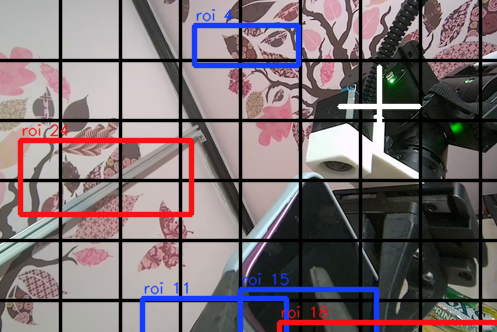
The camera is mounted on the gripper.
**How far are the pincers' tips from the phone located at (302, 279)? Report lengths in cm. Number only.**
3.4

